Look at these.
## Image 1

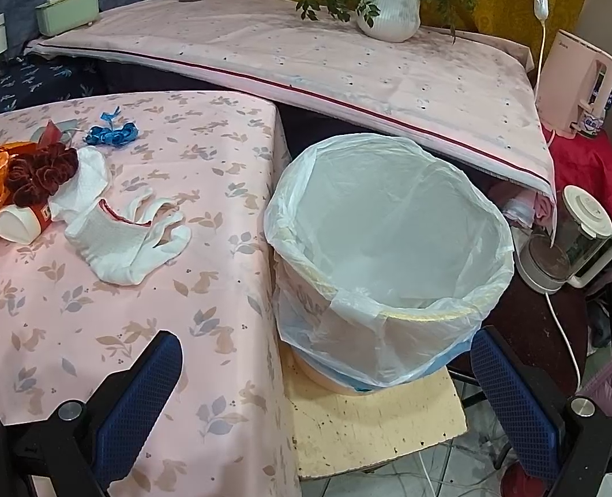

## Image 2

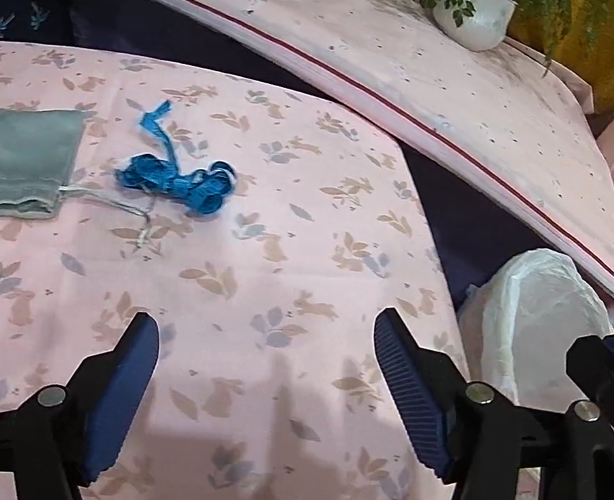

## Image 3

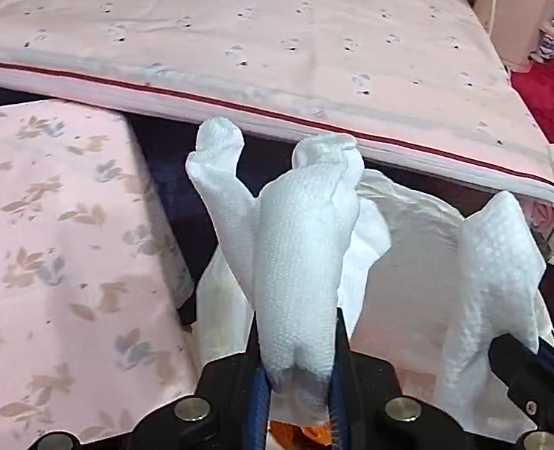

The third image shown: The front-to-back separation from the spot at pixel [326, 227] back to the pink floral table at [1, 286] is 13.3 centimeters.
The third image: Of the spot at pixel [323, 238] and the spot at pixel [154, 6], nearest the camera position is the spot at pixel [323, 238].
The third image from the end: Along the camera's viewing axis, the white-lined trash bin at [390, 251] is 51.3 centimeters out.
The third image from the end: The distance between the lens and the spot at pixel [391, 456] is 41.2 centimeters.
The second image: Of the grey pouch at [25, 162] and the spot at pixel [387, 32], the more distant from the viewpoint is the spot at pixel [387, 32].
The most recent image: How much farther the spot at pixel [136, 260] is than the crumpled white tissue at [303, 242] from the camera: 17.3 centimeters.
